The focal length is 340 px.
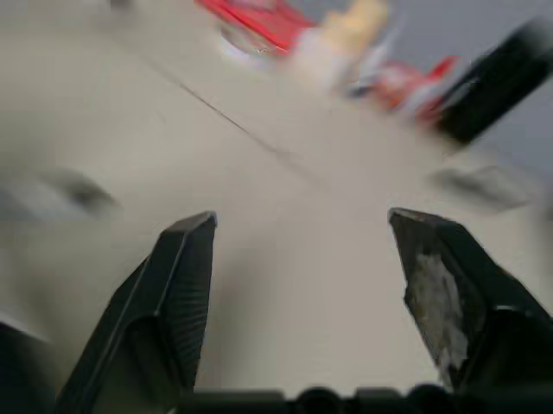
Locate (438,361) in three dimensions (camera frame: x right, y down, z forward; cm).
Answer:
(3.6, 3.4, 7.3)

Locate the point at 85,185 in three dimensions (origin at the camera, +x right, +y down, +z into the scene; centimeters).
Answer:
(-12.4, -1.4, 21.8)

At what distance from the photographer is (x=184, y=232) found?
0.076 meters

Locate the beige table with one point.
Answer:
[295, 337]

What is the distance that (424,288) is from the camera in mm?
78

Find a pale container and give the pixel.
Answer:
[350, 30]

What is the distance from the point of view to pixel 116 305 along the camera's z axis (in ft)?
0.204

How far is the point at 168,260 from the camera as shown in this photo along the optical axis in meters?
0.068

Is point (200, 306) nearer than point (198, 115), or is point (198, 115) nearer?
point (200, 306)

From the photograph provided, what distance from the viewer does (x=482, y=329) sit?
0.061 meters

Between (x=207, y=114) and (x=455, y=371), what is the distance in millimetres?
319

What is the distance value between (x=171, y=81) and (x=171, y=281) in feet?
1.079

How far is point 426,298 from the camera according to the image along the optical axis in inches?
3.01

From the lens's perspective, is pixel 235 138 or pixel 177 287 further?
pixel 235 138

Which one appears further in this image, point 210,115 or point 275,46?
point 275,46

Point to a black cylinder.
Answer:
(492, 82)

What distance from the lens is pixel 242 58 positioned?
18.32 inches

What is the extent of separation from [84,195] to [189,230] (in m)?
0.171

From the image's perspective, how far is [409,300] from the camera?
0.090 m
